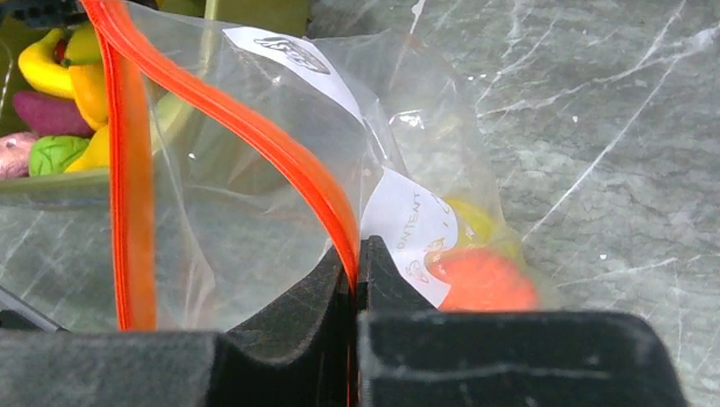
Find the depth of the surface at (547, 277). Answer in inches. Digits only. 14.6
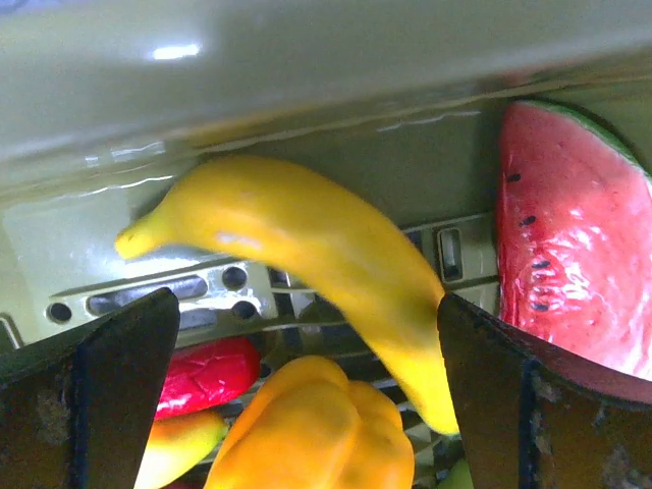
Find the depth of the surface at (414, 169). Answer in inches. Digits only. 6.9
